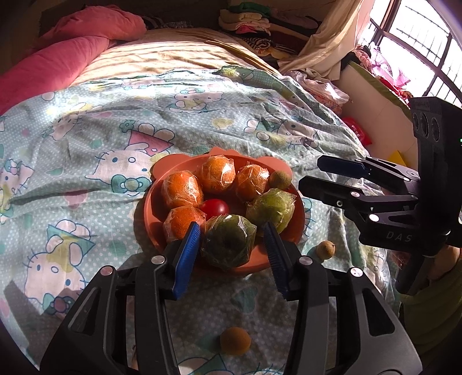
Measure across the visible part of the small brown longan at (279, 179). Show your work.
True size ≈ 2.4 cm
Edges: (268, 178), (291, 181)
Size in the image = √((291 − 268)² + (181 − 178)²) = 23 px
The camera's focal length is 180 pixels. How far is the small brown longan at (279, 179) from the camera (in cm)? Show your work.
Depth = focal length × true size / size in the image = 180 × 2.4 / 23 = 18.8 cm
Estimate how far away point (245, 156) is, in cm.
21.0
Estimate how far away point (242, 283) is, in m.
0.14
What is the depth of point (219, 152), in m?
0.21
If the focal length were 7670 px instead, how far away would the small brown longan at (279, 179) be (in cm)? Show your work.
Depth = focal length × true size / size in the image = 7670 × 2.4 / 23 = 800.3 cm
